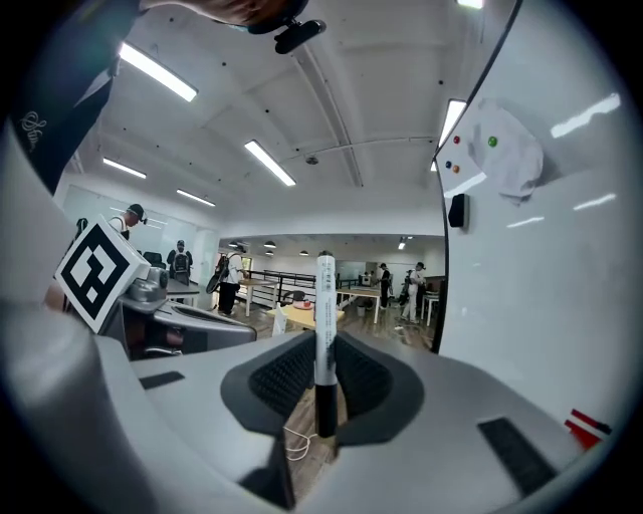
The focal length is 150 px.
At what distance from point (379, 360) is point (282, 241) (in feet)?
16.716

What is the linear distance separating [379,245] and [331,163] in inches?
117.88

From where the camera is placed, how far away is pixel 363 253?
4810mm

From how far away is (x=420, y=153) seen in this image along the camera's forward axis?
2094 millimetres

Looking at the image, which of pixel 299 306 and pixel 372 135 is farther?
pixel 372 135

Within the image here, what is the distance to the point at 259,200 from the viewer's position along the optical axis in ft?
13.773

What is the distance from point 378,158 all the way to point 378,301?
3307 millimetres

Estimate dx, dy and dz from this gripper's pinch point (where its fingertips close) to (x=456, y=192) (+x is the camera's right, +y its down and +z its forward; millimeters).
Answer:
(486, -285, 312)

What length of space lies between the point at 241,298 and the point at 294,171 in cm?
390.2

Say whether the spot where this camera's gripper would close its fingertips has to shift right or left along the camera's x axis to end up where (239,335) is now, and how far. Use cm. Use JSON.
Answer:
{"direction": "left", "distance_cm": 7.1}

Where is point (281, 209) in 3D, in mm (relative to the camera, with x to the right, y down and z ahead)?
(-1115, -1276, 3918)

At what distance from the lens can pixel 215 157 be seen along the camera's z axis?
103.43 inches

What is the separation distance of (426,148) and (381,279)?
12.581 feet

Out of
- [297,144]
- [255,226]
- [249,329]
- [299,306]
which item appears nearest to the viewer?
[249,329]

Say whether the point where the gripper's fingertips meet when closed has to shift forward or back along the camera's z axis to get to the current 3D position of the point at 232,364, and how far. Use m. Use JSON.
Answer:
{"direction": "back", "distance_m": 0.052}

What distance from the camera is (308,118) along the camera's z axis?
1922mm

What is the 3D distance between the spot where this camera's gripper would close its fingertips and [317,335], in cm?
0.9

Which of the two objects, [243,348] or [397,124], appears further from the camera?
[397,124]

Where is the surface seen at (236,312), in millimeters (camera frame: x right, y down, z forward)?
(-2044, 1325, 3192)

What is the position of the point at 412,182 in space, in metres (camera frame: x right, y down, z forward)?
(1.968, -1.648, 2.889)

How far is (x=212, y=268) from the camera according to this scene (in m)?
4.580

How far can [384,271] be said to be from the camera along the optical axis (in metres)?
4.741

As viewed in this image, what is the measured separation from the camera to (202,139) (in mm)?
2084

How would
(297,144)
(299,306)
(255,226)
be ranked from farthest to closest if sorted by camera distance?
(255,226)
(297,144)
(299,306)

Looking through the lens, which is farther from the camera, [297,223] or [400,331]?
[297,223]

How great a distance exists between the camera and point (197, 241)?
439.0cm

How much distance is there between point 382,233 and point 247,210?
3.935m
